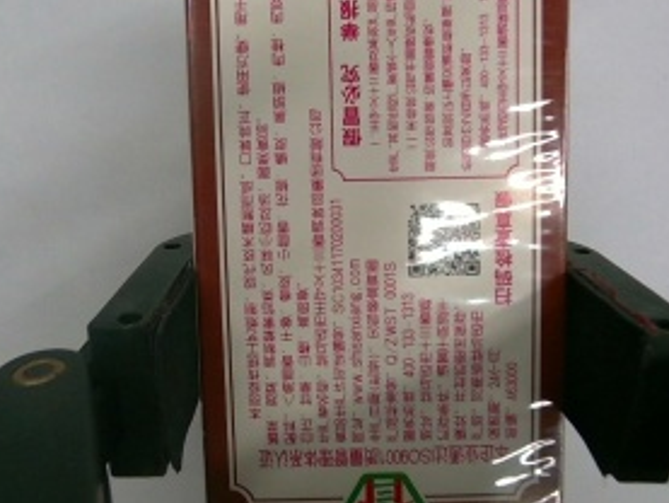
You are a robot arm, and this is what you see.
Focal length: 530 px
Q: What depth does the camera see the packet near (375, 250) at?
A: 76 mm.
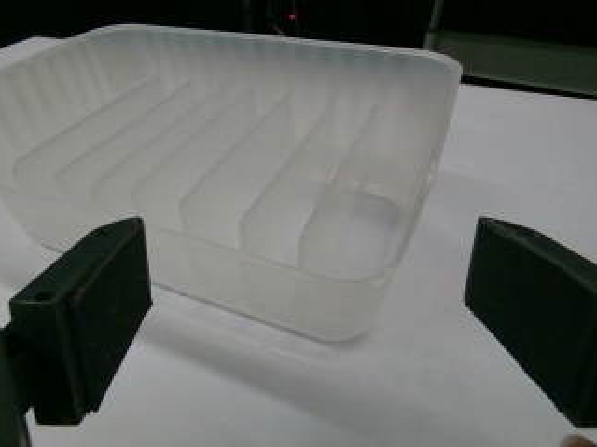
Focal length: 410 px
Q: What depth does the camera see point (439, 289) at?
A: 215 mm.
